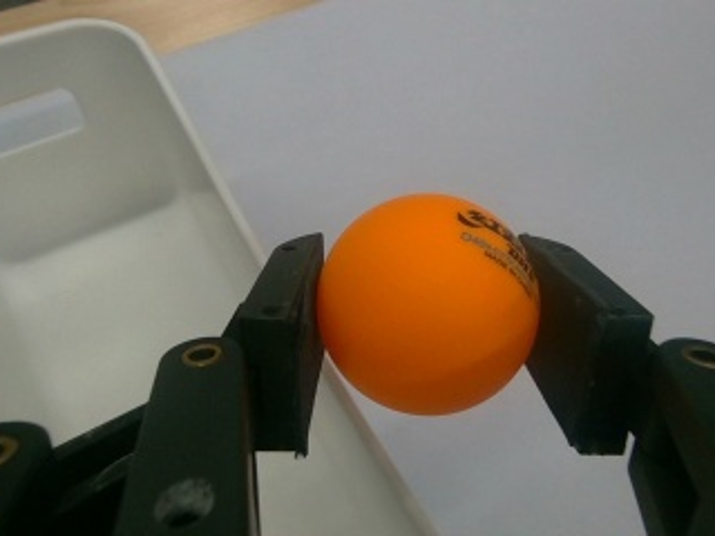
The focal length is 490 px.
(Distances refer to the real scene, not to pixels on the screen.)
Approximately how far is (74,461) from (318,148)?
23.3 cm

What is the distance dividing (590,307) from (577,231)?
20.9 centimetres

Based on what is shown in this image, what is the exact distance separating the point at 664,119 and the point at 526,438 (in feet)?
0.758

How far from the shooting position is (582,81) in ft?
1.033

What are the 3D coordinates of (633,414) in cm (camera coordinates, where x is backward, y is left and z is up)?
(-7.6, -4.4, -2.3)

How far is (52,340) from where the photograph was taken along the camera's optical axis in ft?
0.728

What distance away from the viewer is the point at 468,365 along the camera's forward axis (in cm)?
8.1

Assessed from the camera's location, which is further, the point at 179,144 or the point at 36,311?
the point at 36,311

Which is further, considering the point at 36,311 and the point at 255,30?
the point at 255,30

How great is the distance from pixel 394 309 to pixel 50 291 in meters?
0.212

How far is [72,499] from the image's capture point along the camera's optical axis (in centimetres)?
6.3

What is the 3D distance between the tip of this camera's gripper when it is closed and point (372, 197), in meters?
0.159

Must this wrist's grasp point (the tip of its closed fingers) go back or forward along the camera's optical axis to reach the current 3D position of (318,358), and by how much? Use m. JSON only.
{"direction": "back", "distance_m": 0.018}

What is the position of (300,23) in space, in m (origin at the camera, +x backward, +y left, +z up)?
(-0.321, 0.037, 0.162)

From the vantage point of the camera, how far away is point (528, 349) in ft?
0.288

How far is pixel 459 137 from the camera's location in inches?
11.32

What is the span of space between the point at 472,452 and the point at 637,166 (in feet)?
0.660

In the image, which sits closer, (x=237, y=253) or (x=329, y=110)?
(x=237, y=253)

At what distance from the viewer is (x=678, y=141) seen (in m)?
0.299

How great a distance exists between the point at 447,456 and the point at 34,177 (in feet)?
0.695

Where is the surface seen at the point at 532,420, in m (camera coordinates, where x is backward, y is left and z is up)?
(-0.218, -0.080, -0.070)

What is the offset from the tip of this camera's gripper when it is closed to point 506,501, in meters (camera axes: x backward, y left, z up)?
(-0.092, -0.050, -0.097)

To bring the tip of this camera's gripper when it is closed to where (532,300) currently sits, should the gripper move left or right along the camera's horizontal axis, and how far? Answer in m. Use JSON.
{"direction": "right", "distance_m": 0.019}

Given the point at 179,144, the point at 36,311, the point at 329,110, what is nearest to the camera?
the point at 179,144

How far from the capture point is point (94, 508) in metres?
0.064

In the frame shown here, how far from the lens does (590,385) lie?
76mm

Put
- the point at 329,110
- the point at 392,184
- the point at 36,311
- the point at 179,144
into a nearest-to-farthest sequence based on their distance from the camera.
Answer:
the point at 179,144 → the point at 36,311 → the point at 392,184 → the point at 329,110
